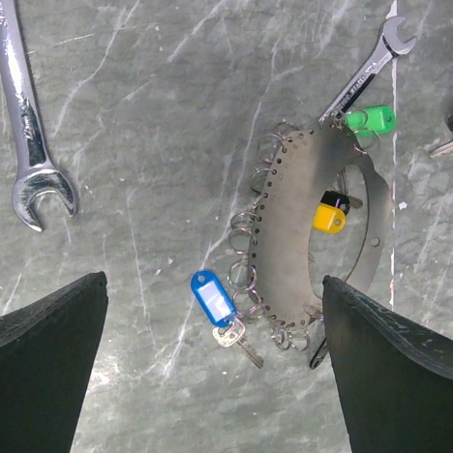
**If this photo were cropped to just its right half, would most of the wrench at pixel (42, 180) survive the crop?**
no

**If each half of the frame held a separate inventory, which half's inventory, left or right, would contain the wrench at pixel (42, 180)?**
left

